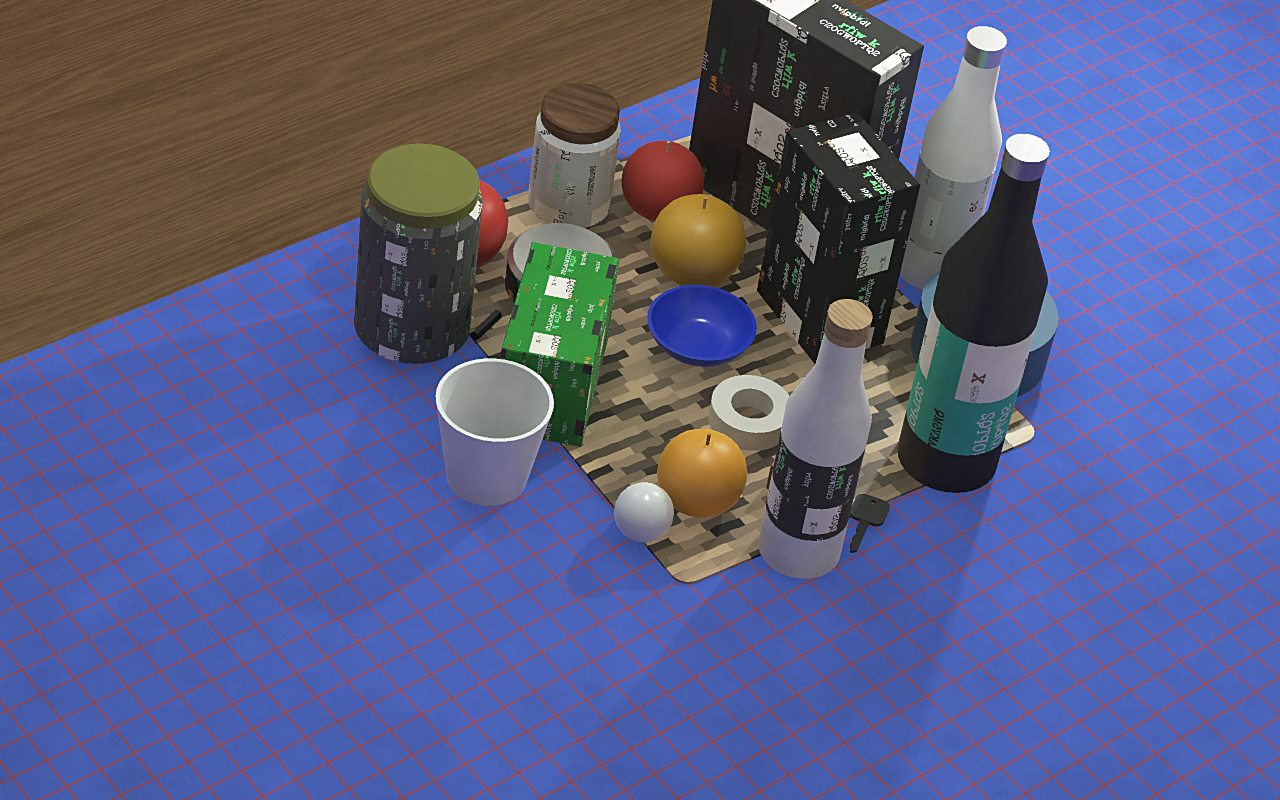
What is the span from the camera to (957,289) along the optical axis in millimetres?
2096

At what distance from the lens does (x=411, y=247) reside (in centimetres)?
216.4

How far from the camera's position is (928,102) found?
2.555 m

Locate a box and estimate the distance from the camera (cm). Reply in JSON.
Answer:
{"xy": [836, 228], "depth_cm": 221.3}

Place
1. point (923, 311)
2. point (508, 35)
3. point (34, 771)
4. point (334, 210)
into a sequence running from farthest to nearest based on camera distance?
point (508, 35) > point (334, 210) > point (923, 311) > point (34, 771)

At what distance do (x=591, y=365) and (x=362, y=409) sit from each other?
0.609 ft

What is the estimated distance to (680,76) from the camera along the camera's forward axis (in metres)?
3.958

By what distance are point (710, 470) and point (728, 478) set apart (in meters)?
0.015

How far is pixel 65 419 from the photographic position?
2.175m

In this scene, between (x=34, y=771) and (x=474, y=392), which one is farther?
(x=474, y=392)

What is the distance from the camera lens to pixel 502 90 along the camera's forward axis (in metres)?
3.896

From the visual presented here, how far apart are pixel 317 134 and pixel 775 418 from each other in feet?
5.519

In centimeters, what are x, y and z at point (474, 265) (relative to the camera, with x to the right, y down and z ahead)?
(-12.3, -10.0, 221.9)

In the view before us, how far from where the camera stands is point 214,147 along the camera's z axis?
3751mm

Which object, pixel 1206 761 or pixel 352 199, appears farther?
pixel 352 199

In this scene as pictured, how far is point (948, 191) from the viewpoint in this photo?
7.575 ft

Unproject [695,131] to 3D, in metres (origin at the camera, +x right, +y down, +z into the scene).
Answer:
(0.045, -0.216, 2.406)

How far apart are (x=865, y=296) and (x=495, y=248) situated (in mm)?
288
